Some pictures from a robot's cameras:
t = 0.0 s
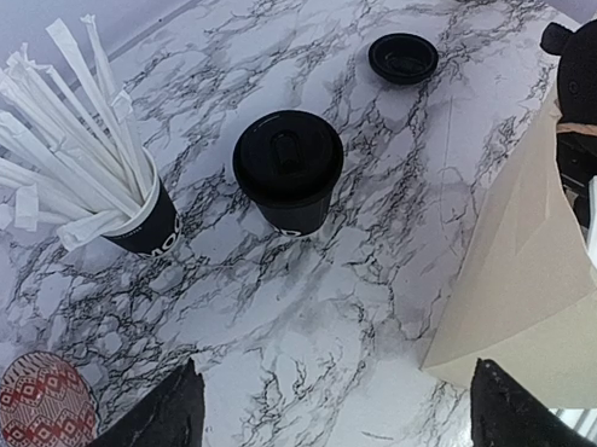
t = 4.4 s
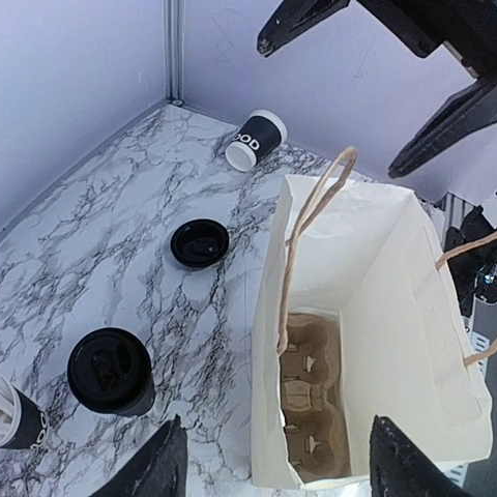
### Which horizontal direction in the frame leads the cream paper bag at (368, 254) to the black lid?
left

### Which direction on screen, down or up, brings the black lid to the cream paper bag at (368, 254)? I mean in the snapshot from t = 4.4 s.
up

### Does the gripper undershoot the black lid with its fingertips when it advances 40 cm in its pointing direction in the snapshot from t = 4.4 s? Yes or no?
no

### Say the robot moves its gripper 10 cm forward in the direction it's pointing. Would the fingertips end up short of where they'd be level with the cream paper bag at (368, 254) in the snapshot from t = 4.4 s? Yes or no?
yes

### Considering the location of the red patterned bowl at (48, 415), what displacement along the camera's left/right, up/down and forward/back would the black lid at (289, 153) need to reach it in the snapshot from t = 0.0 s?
25.0 cm left, then 25.5 cm down, then 2.4 cm back

